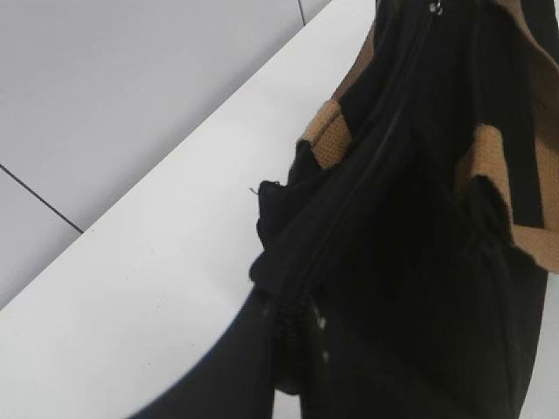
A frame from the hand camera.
Measure how far the spot at pixel (159,353) and the spot at pixel (154,342) are from each other.
a) 1 centimetre b) 2 centimetres
Answer: a) 1 centimetre
The spot at pixel (135,250) or the spot at pixel (154,342): which one is farther away from the camera?
a) the spot at pixel (135,250) b) the spot at pixel (154,342)
Answer: a) the spot at pixel (135,250)
Say the depth of the spot at pixel (69,133).
a) 160 centimetres b) 41 centimetres c) 81 centimetres
Answer: b) 41 centimetres
distance from camera to the spot at pixel (238,285)?
a) 16 centimetres b) 32 centimetres c) 4 centimetres d) 8 centimetres
Answer: b) 32 centimetres
Need depth of the spot at pixel (30,380) from the camera.
a) 54 centimetres b) 93 centimetres c) 18 centimetres d) 32 centimetres
Answer: d) 32 centimetres
how far is the spot at pixel (135,250) from the spot at pixel (30,380) in real life
a) 12 centimetres b) 7 centimetres c) 36 centimetres d) 20 centimetres
Answer: a) 12 centimetres
How far away does the spot at pixel (242,204) sit from the point where this was shot?
a) 52 centimetres b) 25 centimetres c) 36 centimetres d) 17 centimetres
Answer: c) 36 centimetres
